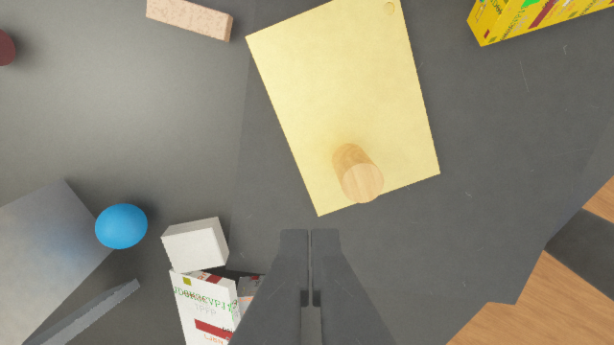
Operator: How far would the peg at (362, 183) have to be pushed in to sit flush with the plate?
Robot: 6.2 centimeters
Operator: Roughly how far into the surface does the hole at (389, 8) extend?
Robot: 0.3 centimeters
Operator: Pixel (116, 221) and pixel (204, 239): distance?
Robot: 7.7 centimeters
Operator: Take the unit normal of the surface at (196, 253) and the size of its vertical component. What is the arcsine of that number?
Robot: 90 deg
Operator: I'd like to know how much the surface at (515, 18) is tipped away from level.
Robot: 53 deg
